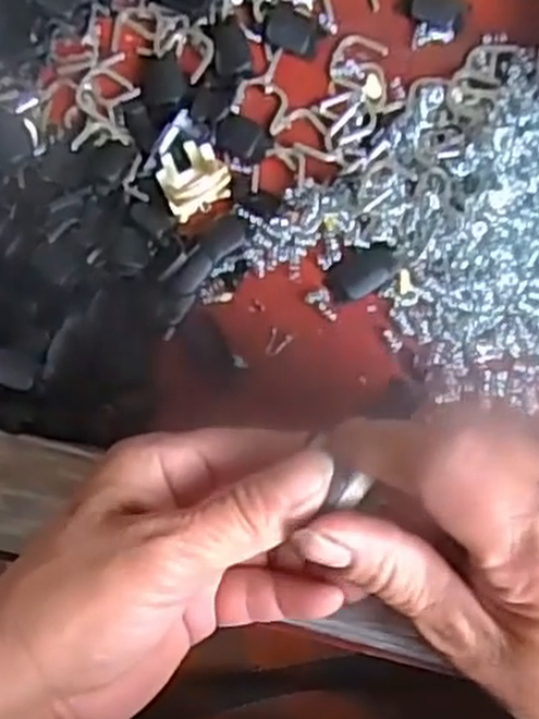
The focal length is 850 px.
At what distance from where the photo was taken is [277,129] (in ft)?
1.078

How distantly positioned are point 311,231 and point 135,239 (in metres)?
0.062

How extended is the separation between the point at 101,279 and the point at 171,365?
3.8cm

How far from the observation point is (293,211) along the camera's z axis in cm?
32.0

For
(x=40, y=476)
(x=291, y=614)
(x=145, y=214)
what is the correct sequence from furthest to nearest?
1. (x=145, y=214)
2. (x=40, y=476)
3. (x=291, y=614)

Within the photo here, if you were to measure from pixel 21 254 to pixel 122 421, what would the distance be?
6.8 cm

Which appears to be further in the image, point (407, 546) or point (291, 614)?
point (291, 614)

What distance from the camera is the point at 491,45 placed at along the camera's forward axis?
1.103 feet

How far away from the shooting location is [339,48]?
336 millimetres

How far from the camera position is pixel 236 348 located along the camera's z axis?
0.311m

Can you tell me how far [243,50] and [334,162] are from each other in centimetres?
5.2

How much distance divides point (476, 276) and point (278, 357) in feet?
0.236

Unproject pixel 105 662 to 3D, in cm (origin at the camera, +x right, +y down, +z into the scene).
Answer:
(-4.2, 7.8, 20.6)

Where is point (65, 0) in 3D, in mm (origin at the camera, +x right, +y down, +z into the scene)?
(-75, -125, 331)

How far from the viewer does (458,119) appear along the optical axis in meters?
0.325

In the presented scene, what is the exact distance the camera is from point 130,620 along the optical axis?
204mm

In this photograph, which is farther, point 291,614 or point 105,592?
point 291,614

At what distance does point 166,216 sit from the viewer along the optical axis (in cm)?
31.5

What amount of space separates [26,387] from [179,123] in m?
0.106

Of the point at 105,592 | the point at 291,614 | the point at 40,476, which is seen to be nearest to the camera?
the point at 105,592

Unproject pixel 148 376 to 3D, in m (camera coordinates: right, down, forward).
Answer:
(-0.044, 0.007, 0.305)

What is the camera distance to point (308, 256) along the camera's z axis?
0.318 m

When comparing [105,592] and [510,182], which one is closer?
[105,592]
